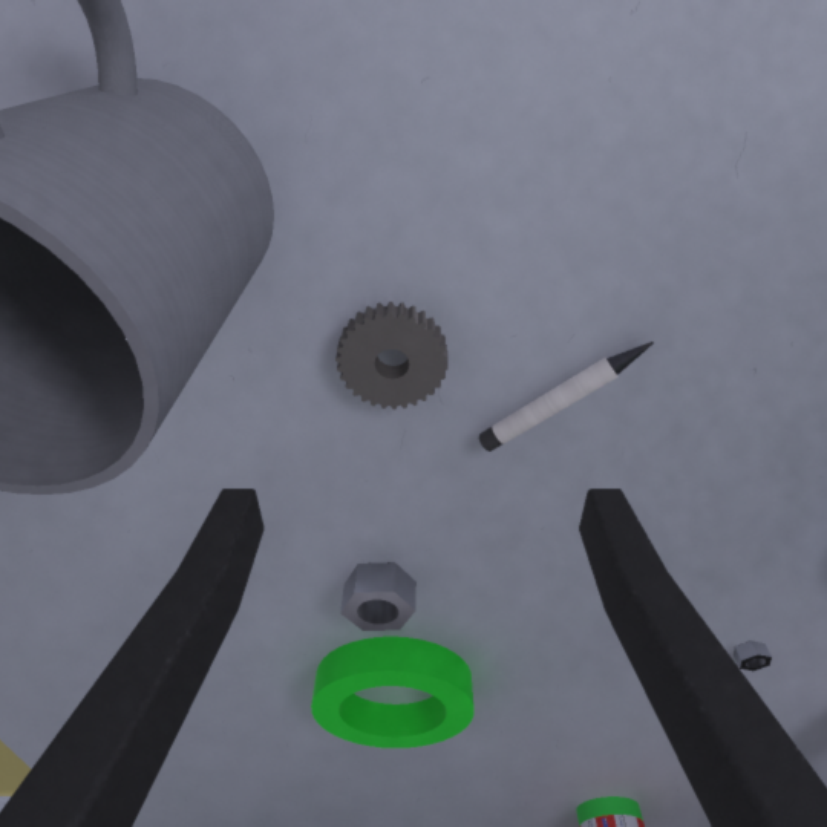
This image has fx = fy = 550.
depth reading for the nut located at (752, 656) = 36cm
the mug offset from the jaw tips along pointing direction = 6cm
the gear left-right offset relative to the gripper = left by 1cm
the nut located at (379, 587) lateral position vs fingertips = left by 2cm
